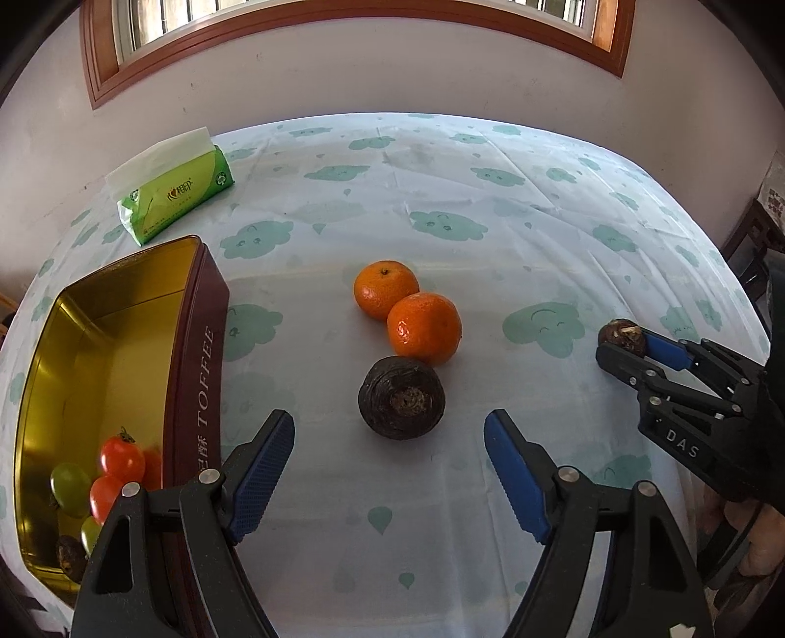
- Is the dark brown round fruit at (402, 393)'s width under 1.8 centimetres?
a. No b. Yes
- a.
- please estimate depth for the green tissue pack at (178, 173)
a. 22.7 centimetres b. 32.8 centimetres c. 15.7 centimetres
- a.
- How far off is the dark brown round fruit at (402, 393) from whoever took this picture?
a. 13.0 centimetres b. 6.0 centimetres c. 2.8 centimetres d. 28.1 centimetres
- a.
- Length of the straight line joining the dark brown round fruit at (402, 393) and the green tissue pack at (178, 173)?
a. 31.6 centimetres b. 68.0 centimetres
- a.
